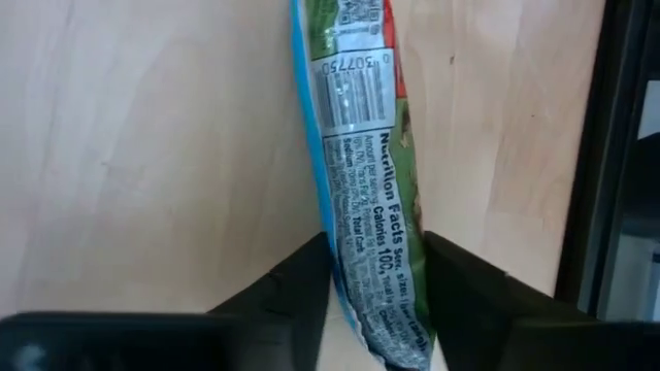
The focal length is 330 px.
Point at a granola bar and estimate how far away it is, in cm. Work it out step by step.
Pixel: (360, 155)
Edges: (318, 192), (416, 175)
Size in pixels = sqrt((416 - 318)^2 + (192 - 175)^2) = 99 px
Real size ≈ 2.4 cm
Depth = focal length * real size / size in pixels = 330 * 2.4 / 99 = 8.0 cm
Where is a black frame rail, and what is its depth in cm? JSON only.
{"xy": [604, 155], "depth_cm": 13.3}
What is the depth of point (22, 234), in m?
0.072
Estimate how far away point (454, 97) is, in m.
0.108
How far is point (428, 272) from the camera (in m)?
0.089
